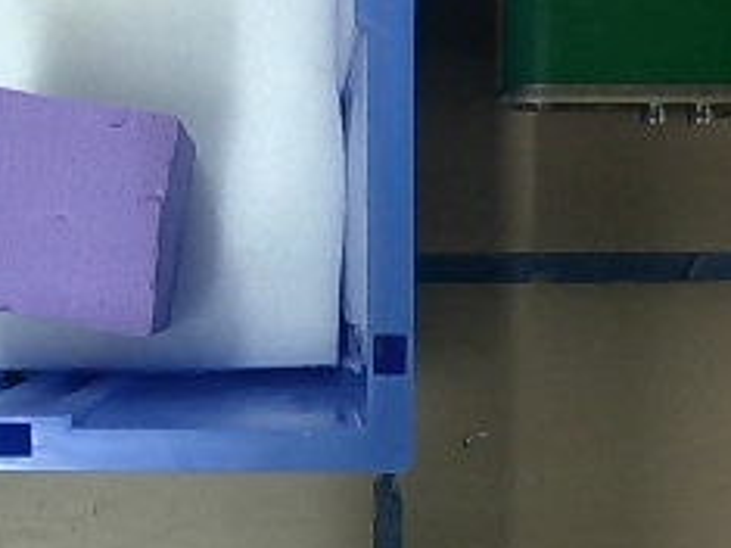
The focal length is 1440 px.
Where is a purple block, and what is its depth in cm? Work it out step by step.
Pixel: (73, 188)
Opposite edges: (52, 319), (86, 104)
Size in the image = sqrt((86 - 52)^2 + (319 - 104)^2) = 218 px
Physical size ≈ 6.0 cm
Depth = focal length * physical size / size in the image = 1440 * 6.0 / 218 = 39.6 cm
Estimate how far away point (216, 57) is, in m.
0.452
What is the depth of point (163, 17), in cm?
45.1
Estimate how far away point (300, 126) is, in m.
0.455
